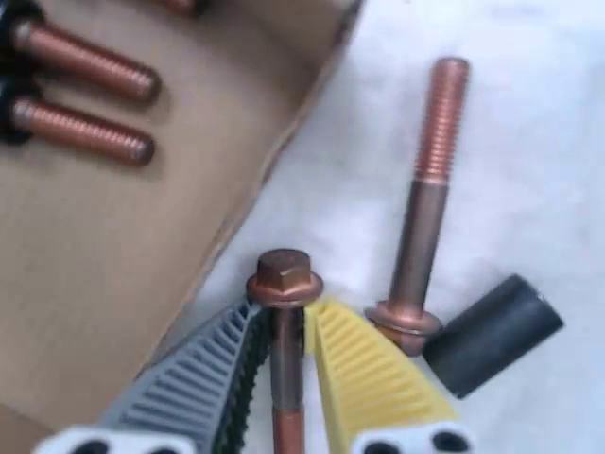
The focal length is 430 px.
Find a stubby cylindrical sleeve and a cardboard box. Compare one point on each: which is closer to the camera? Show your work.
Stubby cylindrical sleeve: at (492, 334), depth ≈ 13.3 cm
Cardboard box: at (113, 284), depth ≈ 15.7 cm
Compare the depths: 13.3 < 15.7
Closer to the camera: stubby cylindrical sleeve
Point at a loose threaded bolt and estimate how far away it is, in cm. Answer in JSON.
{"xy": [423, 189], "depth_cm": 12.7}
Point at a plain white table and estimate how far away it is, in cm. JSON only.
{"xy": [530, 113], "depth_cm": 12.1}
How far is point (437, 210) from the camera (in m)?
0.128
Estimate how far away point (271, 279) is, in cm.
11.9
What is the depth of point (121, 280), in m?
0.157
